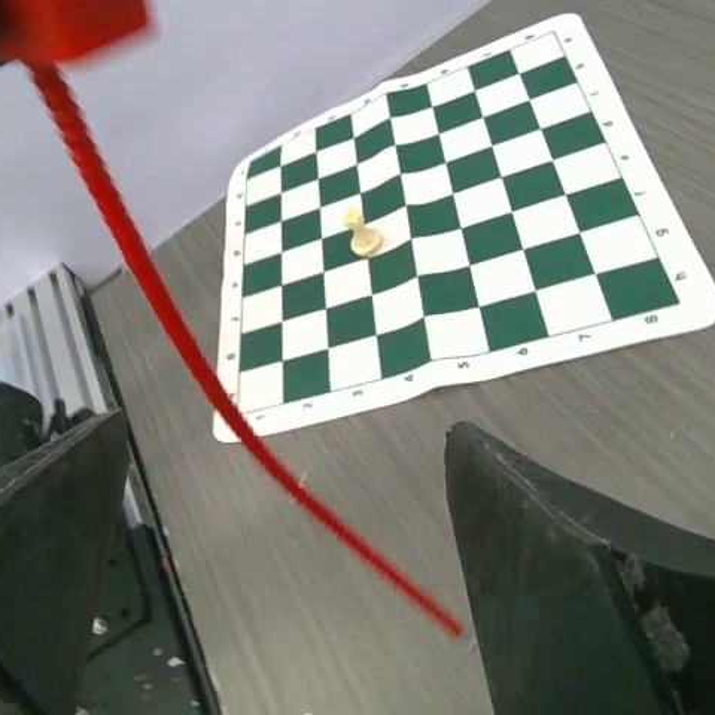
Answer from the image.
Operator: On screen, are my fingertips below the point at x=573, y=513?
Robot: No.
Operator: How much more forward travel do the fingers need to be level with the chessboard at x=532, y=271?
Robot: Approx. 23.5 centimeters.
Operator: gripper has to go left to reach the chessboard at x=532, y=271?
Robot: No.
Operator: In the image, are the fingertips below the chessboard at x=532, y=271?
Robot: Yes.
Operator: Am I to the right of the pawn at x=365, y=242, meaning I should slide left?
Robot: No.
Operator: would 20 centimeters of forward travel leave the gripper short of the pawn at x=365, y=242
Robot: Yes.
